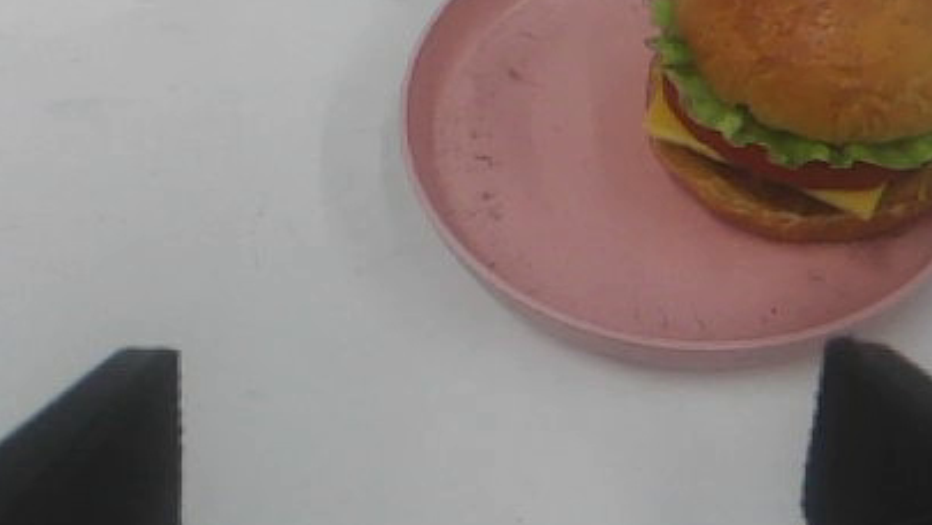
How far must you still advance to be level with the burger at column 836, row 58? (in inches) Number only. 8.8
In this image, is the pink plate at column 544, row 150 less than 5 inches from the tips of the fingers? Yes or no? no
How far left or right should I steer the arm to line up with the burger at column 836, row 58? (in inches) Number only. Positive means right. 4.2
